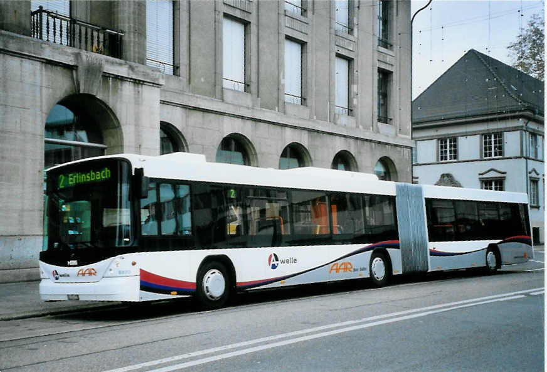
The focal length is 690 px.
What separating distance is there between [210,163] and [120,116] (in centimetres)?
713

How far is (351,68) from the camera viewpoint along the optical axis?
31.1 m

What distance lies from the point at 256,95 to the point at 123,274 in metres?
15.1

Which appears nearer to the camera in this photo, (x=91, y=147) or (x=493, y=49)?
(x=493, y=49)

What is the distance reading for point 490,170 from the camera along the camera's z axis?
54.6m

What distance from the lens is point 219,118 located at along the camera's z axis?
78.7ft

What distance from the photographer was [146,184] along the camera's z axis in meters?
11.9

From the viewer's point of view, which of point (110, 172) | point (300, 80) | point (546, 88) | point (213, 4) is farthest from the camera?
point (300, 80)

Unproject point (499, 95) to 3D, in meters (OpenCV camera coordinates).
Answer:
(17.48, -7.05, 53.62)

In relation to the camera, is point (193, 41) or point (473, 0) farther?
point (193, 41)

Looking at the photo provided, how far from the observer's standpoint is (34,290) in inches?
618

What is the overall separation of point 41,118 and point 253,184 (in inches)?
271

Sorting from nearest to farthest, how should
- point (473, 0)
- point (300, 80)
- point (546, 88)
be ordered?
point (546, 88) < point (473, 0) < point (300, 80)

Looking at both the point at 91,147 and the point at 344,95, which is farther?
the point at 344,95

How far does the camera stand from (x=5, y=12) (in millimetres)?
17641

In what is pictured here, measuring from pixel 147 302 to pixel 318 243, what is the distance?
411cm

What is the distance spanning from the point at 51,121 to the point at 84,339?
11.0m

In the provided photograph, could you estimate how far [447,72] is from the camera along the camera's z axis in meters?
62.6

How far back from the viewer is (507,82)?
159 ft

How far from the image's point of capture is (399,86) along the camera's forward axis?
3438 cm

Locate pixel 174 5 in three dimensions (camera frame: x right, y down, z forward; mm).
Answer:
(-3285, -5970, 22859)

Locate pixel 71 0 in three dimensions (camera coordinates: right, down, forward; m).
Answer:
(-5.89, -5.39, 20.14)

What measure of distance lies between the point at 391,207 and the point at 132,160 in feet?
29.2
